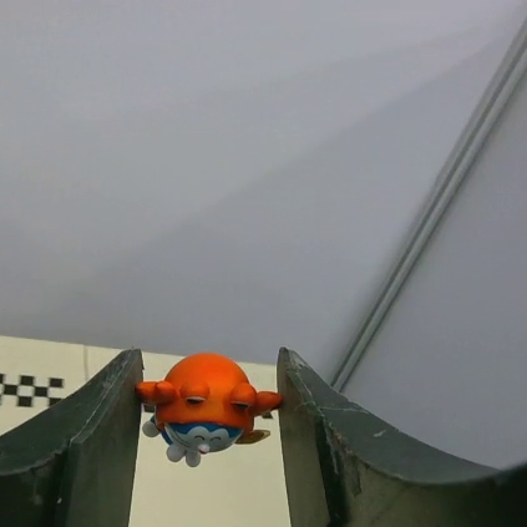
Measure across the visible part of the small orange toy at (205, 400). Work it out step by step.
Actual size ≈ 2.8 cm
Edges: (188, 356), (225, 447)
Size in pixels = sqrt((225 - 188)^2 + (447 - 356)^2) = 98 px
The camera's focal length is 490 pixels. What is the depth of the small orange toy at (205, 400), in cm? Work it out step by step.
Depth = focal length * actual size / size in pixels = 490 * 2.8 / 98 = 14.0 cm
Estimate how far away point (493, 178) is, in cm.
75.7
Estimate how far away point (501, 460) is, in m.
0.716
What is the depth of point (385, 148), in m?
0.747
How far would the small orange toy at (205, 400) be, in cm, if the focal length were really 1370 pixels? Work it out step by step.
Depth = focal length * actual size / size in pixels = 1370 * 2.8 / 98 = 39.1 cm
